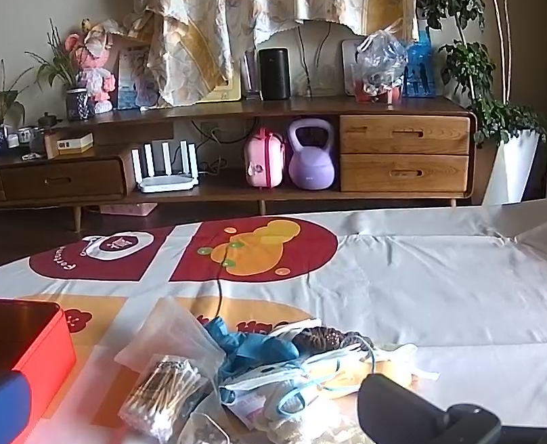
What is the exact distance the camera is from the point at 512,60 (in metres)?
1.807

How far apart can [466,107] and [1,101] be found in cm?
209.6

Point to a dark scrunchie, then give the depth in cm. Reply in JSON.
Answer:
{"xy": [326, 340], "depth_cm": 39.8}

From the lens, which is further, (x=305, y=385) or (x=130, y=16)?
(x=130, y=16)

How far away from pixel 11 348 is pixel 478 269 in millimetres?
572

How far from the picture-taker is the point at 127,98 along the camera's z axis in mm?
2104

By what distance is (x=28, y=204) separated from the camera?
2.009 metres

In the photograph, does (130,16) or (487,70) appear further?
(130,16)

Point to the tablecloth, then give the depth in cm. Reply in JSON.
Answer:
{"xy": [512, 285], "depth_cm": 57.9}

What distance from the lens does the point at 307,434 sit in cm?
34.3

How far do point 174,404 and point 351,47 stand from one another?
191.2 cm

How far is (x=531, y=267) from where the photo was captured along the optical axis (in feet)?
2.030

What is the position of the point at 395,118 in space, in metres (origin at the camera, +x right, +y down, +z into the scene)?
(0.447, -0.378, 1.781)

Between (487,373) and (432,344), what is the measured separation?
7.3 cm

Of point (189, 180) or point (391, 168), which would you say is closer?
point (391, 168)

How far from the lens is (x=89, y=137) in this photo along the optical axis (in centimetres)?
196.9

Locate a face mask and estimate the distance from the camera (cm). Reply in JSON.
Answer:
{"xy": [275, 384], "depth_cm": 36.2}

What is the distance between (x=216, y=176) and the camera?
2.124m

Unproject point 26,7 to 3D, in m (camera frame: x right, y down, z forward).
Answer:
(-1.104, -1.031, 2.000)

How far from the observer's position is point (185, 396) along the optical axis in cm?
37.7
